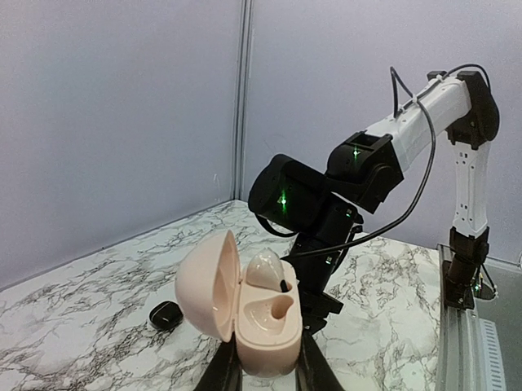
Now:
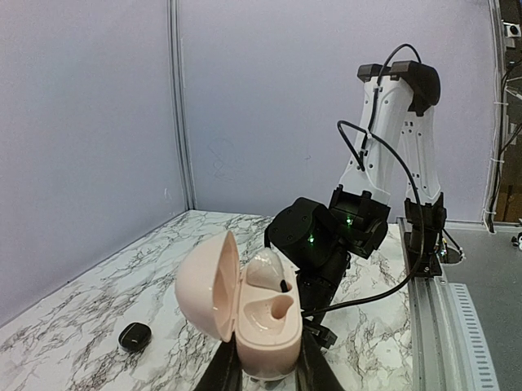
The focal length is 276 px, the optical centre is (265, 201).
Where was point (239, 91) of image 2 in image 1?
[304, 91]
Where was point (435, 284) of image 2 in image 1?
[466, 317]
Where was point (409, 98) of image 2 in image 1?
moved
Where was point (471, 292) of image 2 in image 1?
[498, 331]
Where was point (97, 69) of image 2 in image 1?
[167, 46]
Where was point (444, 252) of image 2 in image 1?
[478, 286]
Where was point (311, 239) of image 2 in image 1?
moved
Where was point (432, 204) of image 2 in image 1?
[476, 237]
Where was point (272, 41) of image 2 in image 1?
[344, 48]
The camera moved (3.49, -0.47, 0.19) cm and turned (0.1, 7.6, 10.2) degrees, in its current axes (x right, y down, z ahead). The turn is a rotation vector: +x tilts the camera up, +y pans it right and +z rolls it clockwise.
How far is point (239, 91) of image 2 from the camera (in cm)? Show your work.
Match in image 1: (304, 91)
Lens distortion: too large to triangulate
Depth ≈ 82.8 cm
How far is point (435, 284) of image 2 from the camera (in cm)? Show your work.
Match in image 1: (466, 317)
Lens distortion: too large to triangulate
Depth ≈ 44.7 cm
